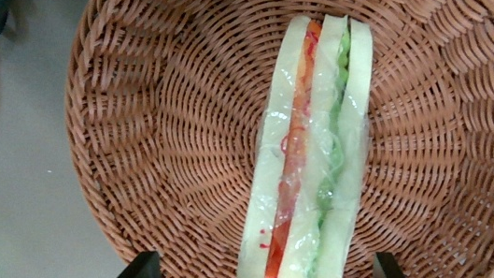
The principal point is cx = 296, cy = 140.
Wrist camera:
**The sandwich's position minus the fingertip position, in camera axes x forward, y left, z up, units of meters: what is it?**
(0.007, -0.018, 0.032)

